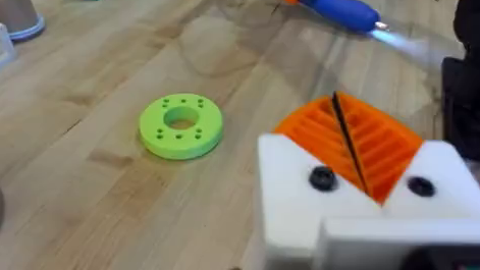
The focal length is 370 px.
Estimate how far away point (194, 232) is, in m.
0.312
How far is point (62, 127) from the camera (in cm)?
40.4
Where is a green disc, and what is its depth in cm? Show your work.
Position in the image: (179, 123)
Endpoints: (139, 126), (222, 126)
Span in pixels = 222 - 139 = 83 px
Actual span: about 8.7 cm
Distance = focal length * actual span / span in pixels = 370 * 8.7 / 83 = 38.8 cm
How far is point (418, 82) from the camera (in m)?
0.503
